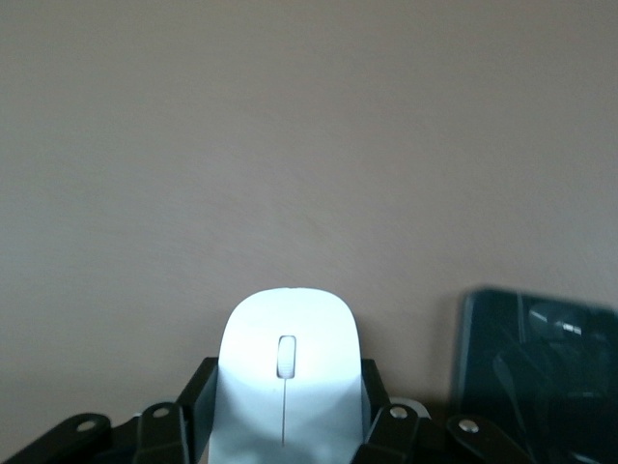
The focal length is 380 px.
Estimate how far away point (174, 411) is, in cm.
11.4
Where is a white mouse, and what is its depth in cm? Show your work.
Location: (288, 405)
Edges: (218, 376), (360, 376)
Apparent size = 360 − 218 = 142 px
True size ≈ 5.4 cm
Depth = focal length × true size / apparent size = 380 × 5.4 / 142 = 14.5 cm
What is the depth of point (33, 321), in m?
0.204
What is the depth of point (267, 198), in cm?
20.8
